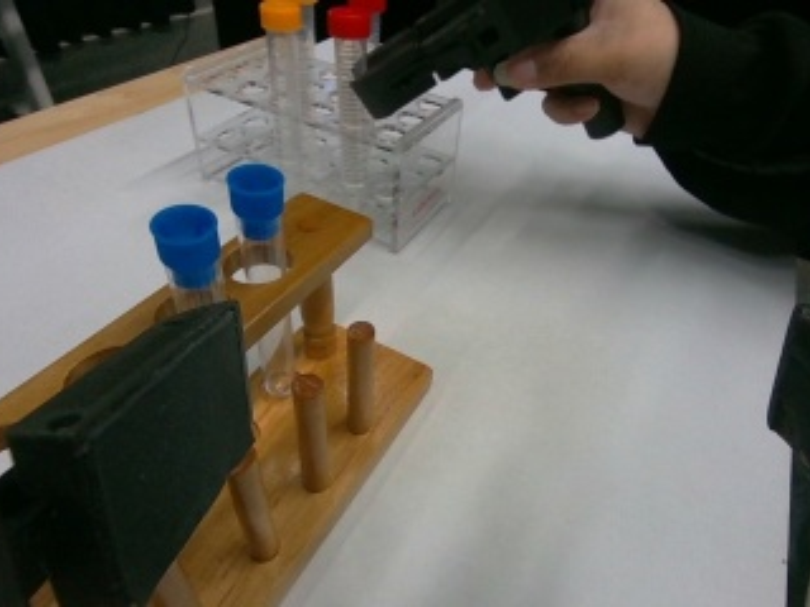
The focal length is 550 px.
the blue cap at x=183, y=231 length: 0.022 metres
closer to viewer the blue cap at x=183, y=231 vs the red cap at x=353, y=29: the blue cap
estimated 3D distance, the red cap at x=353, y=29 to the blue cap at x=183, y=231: 0.177 metres
